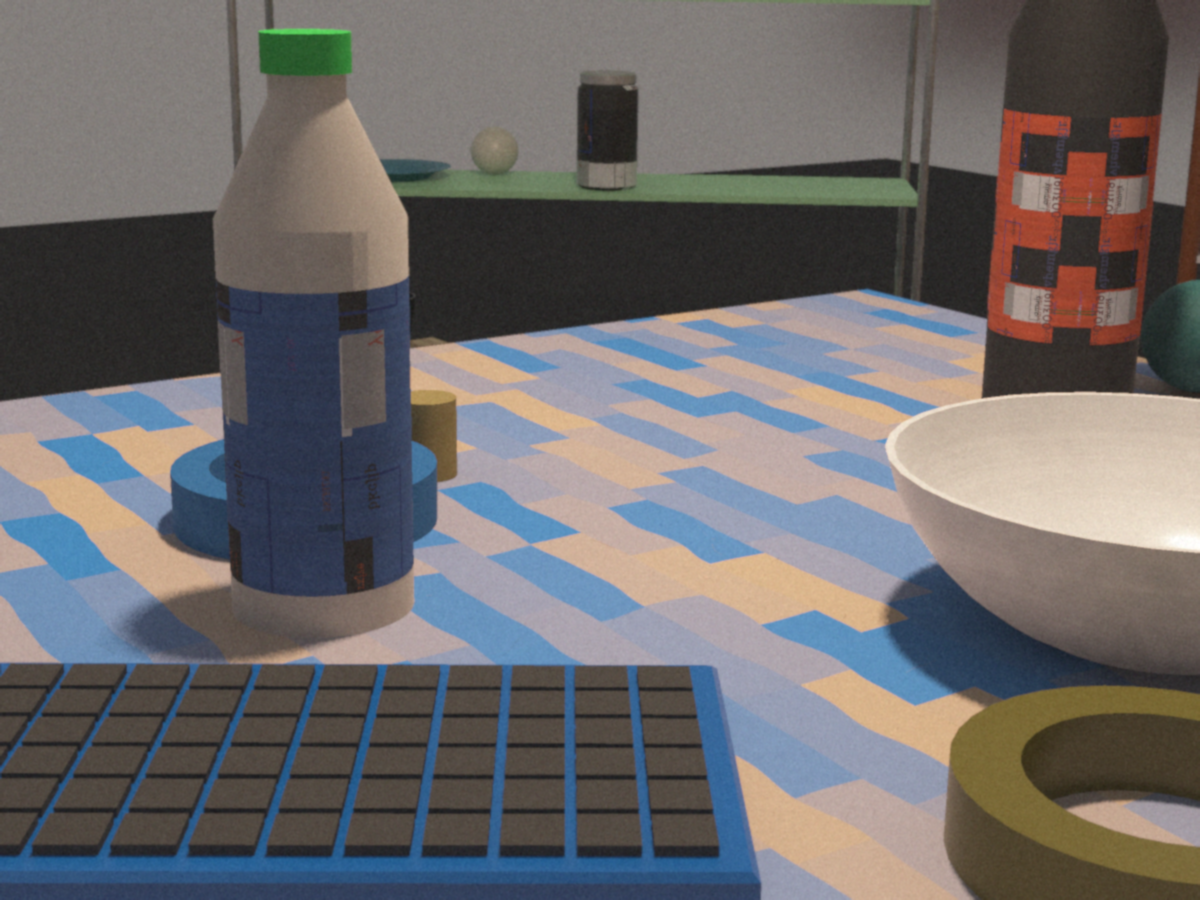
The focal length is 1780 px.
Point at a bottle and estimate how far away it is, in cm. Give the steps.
Location: (314, 358)
Edge pixels: (306, 29), (319, 637)
Apparent span = sqrt((319 - 306)^2 + (637 - 29)^2) = 608 px
True span ≈ 20.1 cm
Distance = focal length * true span / apparent span = 1780 * 20.1 / 608 = 58.8 cm
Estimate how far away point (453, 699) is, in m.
0.517
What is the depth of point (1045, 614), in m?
0.561
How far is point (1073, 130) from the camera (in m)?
0.845
